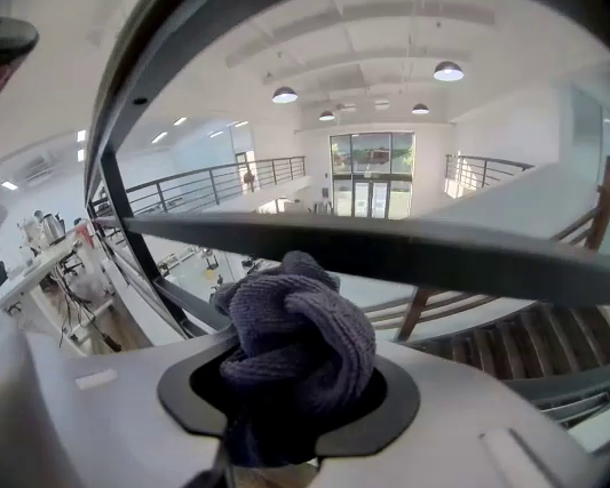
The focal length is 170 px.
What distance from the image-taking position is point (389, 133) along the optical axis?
4.531 metres

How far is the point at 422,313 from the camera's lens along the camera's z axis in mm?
1296

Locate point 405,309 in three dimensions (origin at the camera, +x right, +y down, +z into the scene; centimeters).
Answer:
(94.4, 59.7, 144.7)

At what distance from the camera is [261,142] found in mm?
3902

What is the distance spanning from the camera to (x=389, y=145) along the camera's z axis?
4712 millimetres

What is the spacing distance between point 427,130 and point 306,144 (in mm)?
3797

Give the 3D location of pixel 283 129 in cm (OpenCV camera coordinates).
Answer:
(-58.9, -335.4, 454.5)

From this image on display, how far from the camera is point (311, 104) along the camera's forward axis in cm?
460.6

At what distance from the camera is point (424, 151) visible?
4.206 metres

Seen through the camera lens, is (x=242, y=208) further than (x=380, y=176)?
No

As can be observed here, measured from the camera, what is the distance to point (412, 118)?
3.731m

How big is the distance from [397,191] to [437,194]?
1257 millimetres

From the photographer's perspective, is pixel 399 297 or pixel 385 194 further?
pixel 385 194

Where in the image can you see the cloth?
(299, 345)

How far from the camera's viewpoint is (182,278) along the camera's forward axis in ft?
16.082

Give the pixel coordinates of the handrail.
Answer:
[409,252]

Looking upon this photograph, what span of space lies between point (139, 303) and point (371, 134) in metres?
6.322

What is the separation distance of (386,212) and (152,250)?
6339mm

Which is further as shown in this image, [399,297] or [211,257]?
[211,257]
